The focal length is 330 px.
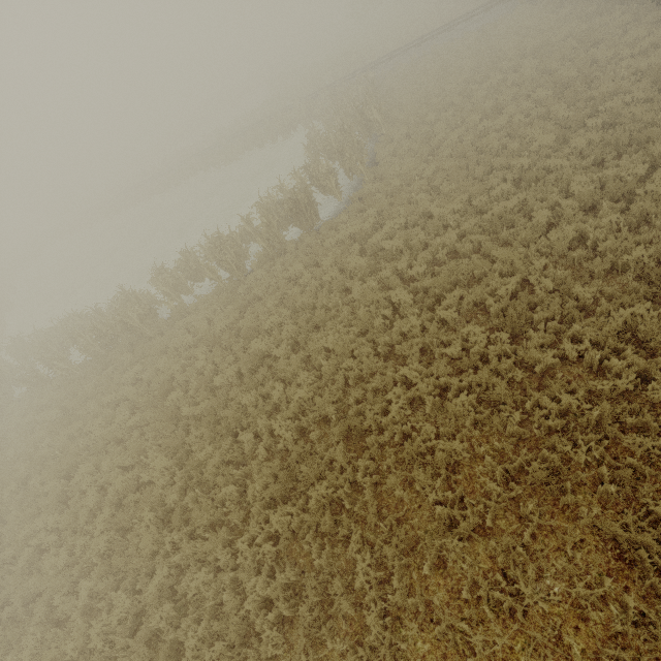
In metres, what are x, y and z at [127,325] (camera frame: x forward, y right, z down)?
(15.09, -9.27, -0.21)

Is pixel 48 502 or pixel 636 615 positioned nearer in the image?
pixel 636 615

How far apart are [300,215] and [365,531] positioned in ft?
42.4

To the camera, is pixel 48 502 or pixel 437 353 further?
pixel 48 502

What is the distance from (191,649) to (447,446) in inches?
237

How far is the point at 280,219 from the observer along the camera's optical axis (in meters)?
16.5

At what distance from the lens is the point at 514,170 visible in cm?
1095

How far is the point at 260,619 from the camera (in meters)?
6.12

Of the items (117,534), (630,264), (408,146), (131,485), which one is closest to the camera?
(630,264)

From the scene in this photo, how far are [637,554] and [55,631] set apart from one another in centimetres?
1203

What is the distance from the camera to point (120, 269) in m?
27.9

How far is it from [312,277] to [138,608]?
10.6m

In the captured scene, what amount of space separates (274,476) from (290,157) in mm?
24558

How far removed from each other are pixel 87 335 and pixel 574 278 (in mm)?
19083

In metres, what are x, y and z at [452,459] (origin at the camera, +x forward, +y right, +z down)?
(6.62, 2.45, 2.58)

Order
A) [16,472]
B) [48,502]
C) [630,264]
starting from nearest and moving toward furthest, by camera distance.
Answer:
[630,264] → [48,502] → [16,472]

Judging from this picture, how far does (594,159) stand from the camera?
1001 centimetres

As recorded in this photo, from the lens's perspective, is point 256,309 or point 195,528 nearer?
point 195,528

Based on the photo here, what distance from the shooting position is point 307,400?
28.8 ft

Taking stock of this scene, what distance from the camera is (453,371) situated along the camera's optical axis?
782 centimetres

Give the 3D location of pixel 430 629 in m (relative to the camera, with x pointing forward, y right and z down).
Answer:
(5.20, 1.57, 4.70)
